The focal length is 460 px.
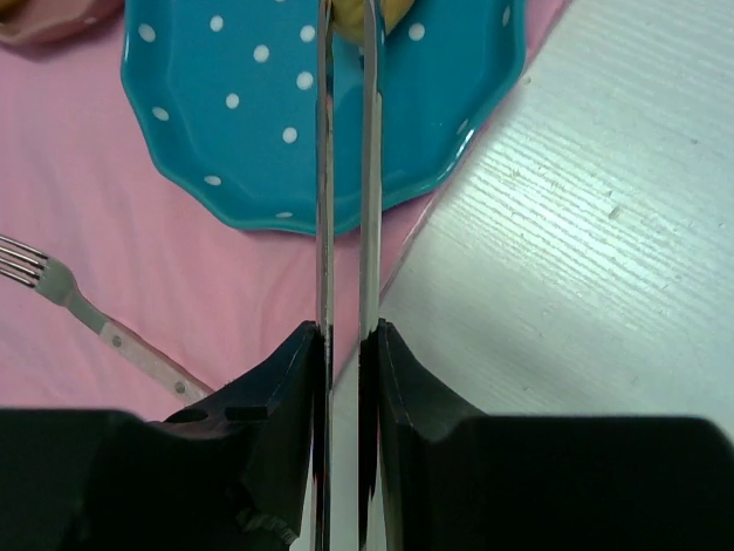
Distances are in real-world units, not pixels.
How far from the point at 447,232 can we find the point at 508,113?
0.195 feet

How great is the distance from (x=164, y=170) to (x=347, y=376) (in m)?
0.135

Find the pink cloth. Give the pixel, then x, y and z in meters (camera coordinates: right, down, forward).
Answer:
(169, 229), at (-0.107, -0.025, 0.247)

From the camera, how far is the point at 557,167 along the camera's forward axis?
0.658 ft

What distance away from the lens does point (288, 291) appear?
231 millimetres

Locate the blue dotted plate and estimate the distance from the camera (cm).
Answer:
[227,134], 23.1 cm

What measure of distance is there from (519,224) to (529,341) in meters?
0.053

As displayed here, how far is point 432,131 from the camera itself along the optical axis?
203mm

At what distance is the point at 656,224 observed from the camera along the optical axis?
191 millimetres

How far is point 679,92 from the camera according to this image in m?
0.188

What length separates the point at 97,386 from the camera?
263 mm

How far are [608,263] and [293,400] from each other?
15.7 cm

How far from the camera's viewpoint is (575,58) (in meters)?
0.198

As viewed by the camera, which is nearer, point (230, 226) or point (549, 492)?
point (549, 492)

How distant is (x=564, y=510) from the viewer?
0.030 metres

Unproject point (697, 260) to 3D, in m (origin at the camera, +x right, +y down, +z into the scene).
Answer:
(0.137, -0.006, 0.187)

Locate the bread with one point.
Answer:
[395, 7]

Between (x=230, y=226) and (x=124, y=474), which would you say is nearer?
(x=124, y=474)

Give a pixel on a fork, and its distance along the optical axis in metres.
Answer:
(57,287), 0.269 metres

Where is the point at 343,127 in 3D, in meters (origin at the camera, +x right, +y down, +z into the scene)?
(-0.011, -0.069, 0.214)

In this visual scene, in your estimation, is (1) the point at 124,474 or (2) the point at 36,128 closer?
(1) the point at 124,474
